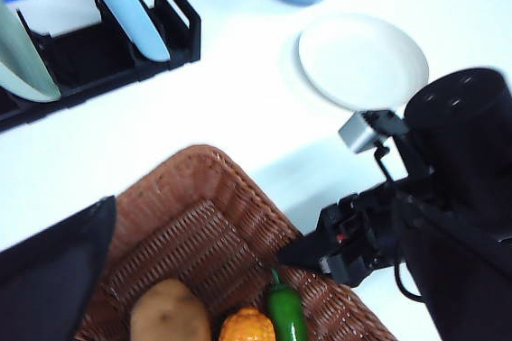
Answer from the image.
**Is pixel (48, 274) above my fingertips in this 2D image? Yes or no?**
No.

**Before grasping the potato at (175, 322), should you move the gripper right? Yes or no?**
No.

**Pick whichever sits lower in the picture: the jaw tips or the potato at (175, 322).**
The potato at (175, 322).

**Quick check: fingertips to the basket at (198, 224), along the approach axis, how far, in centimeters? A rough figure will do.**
26 centimeters.

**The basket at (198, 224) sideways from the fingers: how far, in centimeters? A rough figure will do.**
6 centimeters left.

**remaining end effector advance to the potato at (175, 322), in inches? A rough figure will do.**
6 inches.

